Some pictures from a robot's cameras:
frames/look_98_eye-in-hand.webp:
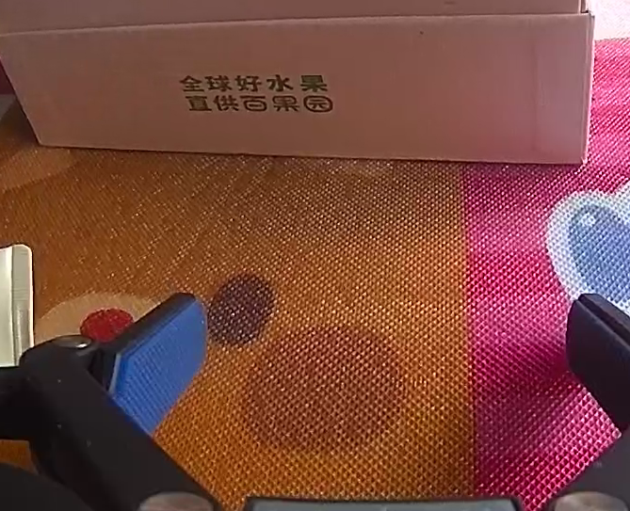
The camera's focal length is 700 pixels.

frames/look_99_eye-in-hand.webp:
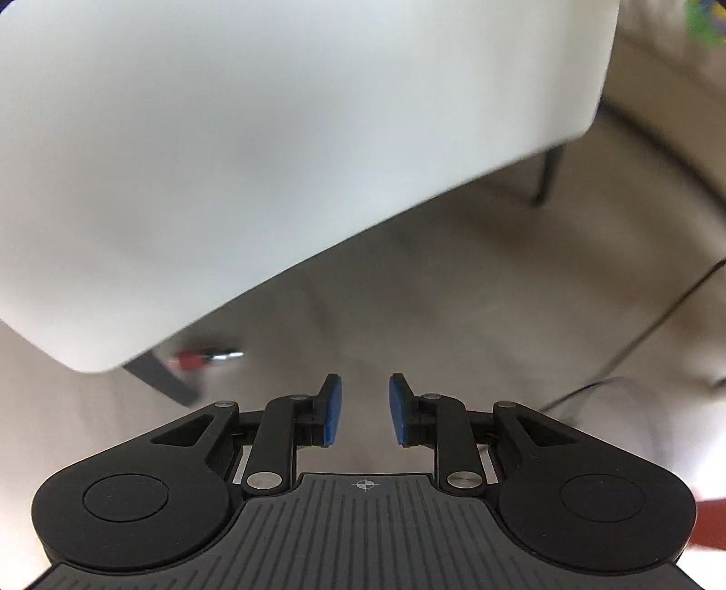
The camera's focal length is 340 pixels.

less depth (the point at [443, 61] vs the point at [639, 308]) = The point at [443, 61]
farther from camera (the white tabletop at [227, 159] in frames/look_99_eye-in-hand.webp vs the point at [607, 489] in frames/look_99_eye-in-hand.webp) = The white tabletop at [227, 159] in frames/look_99_eye-in-hand.webp
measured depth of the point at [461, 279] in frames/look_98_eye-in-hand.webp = 17.8 cm
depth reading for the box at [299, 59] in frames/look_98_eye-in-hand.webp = 19.4 cm
